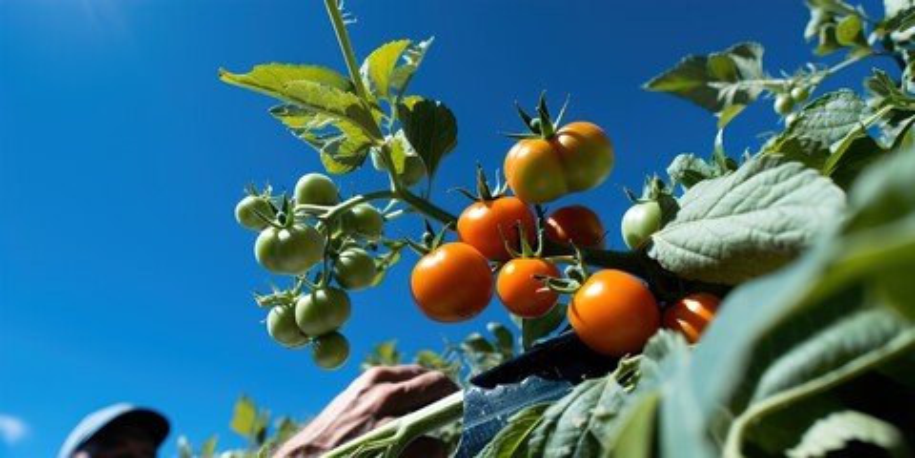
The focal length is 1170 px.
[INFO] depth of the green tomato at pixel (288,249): 0.64 m.
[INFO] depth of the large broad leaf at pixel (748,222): 0.47 m.
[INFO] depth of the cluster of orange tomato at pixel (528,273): 0.57 m.
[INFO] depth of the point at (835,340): 0.35 m.
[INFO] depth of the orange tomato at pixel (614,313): 0.52 m.
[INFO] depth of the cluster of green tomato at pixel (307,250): 0.65 m.
